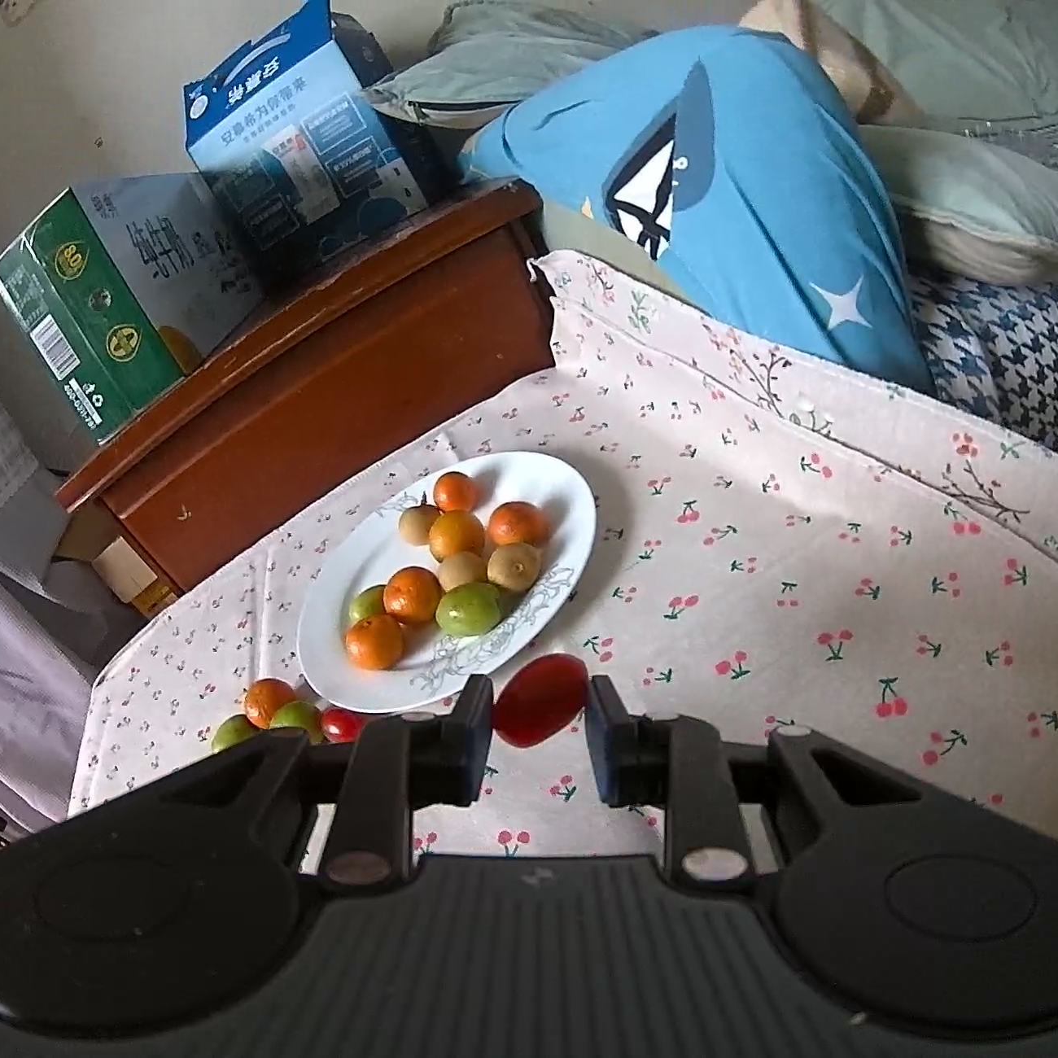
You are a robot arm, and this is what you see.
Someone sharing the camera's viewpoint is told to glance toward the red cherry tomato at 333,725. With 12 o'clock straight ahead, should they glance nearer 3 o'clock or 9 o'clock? 9 o'clock
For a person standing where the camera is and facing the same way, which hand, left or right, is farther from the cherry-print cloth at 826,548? left
